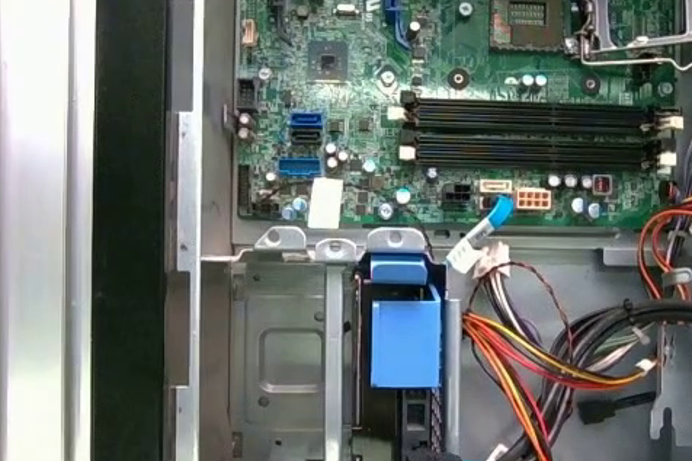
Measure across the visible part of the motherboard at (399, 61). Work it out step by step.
Physical size ≈ 23.9 cm
Endpoints: (238, 60), (669, 65)
Apparent size = sqrt((669 - 238)^2 + (65 - 60)^2) = 431 px
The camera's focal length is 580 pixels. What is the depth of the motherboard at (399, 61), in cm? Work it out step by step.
Depth = focal length * physical size / apparent size = 580 * 23.9 / 431 = 32.2 cm
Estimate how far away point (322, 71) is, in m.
0.309
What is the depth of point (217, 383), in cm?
28.4
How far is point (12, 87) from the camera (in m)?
0.316
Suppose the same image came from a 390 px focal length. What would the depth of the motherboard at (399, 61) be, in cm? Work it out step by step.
Depth = focal length * physical size / apparent size = 390 * 23.9 / 431 = 21.6 cm
